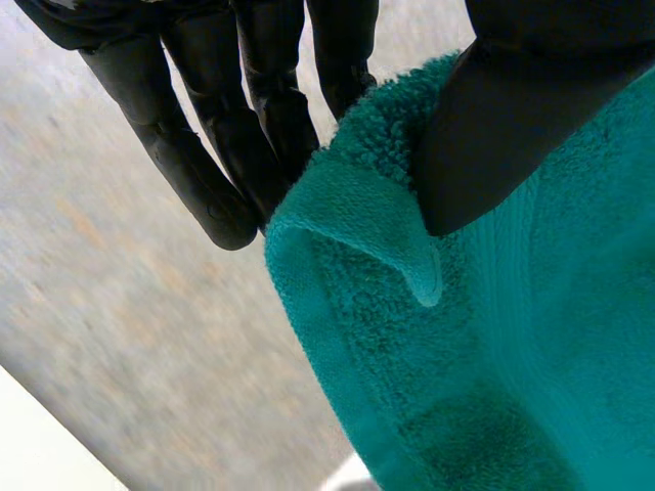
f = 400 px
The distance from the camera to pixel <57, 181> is 0.617 m.
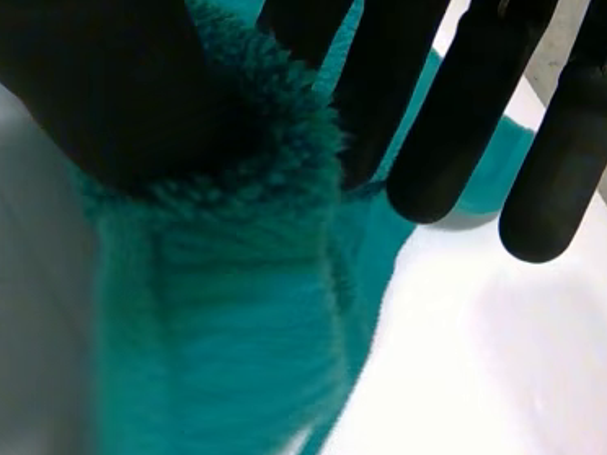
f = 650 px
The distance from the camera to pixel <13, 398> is 0.121 m.
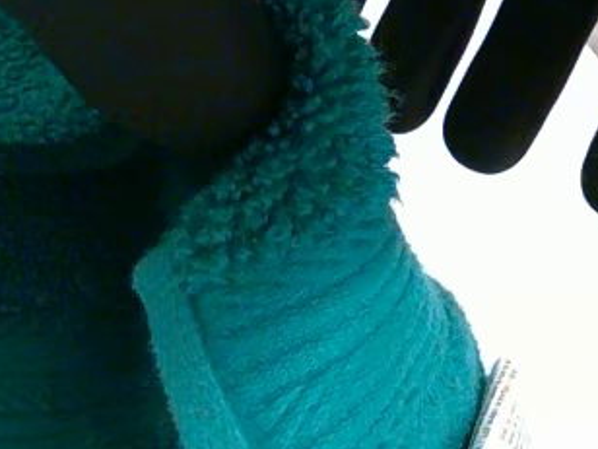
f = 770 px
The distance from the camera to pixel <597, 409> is 0.291 m.
